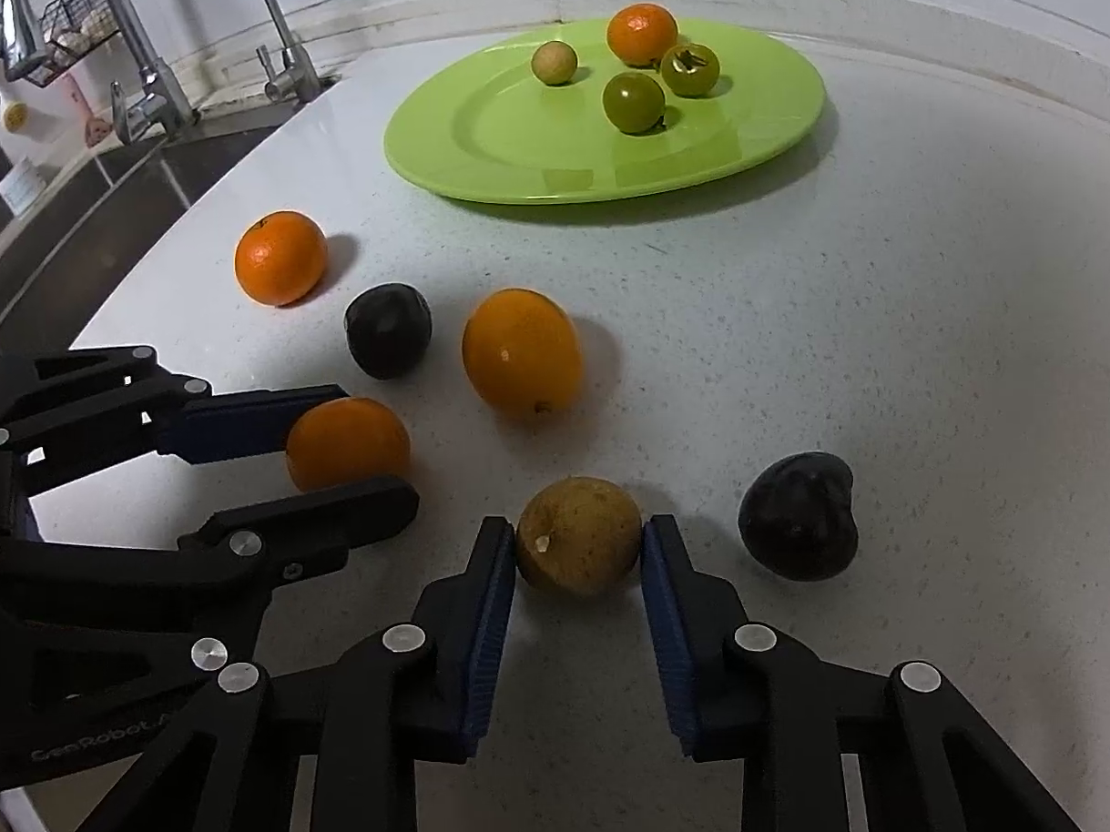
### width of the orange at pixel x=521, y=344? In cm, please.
I'd estimate 3.0 cm.

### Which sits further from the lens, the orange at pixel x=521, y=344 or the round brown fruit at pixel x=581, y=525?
The orange, it's more distant.

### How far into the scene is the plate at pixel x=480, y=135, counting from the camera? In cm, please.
Its depth is about 25.9 cm.

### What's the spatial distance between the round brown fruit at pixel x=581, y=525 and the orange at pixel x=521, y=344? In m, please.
Approximately 0.051 m.

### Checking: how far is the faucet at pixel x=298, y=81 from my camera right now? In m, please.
The faucet at pixel x=298, y=81 sits about 0.394 m away.

